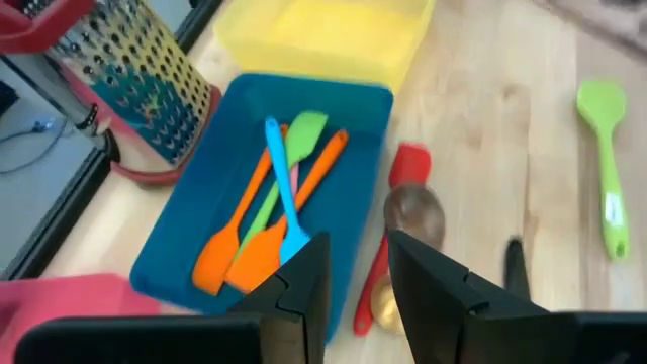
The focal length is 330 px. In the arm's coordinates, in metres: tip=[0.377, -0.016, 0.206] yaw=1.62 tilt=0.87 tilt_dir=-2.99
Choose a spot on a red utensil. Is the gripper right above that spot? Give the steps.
Red utensil: at (404, 167)
Spot straight below the gripper: (365, 321)
Offset right in the picture ≈ 0.051 m
Offset up in the picture ≈ 0.155 m
Picture right, in the arm's axes = (cos(yaw), sin(yaw)) = (cos(1.62), sin(1.62)) = (-0.049, 0.999)
Picture up, in the arm's axes = (-sin(yaw), cos(yaw)) = (-0.999, -0.049)
Move = offset right × picture right + offset up × picture up = 0.051 × (-0.049, 0.999) + 0.155 × (-0.999, -0.049) = (-0.157, 0.043) m
New position = tip + move = (0.377, -0.016) + (-0.157, 0.043) = (0.220, 0.027) m
Length of the move = √((-0.157)² + 0.043²) = 0.163 m
Lined up (within 0.02 m)? 0.163 ≥ 0.02, so no
